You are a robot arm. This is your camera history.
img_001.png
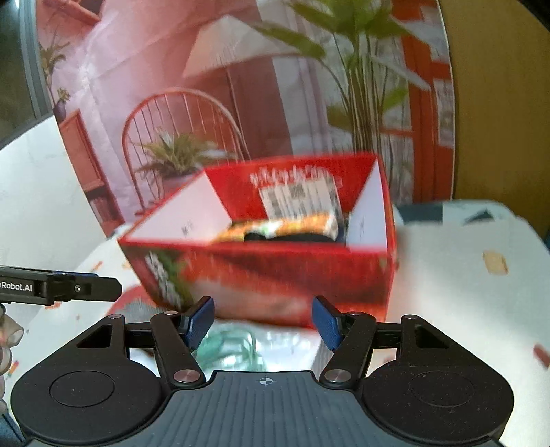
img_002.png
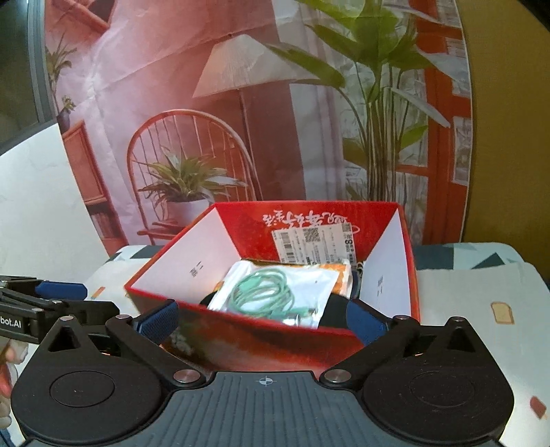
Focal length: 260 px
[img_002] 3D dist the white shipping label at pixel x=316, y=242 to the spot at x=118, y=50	0.735 metres
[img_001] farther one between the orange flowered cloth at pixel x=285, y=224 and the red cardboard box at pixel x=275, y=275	the orange flowered cloth
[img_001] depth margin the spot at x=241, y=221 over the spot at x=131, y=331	0.417 metres
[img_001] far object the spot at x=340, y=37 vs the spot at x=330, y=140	the spot at x=330, y=140
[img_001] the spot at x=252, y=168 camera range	0.423 metres
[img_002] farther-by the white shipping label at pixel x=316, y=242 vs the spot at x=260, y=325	0.209 metres
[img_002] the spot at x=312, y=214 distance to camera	0.389 metres
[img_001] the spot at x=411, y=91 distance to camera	0.413 metres
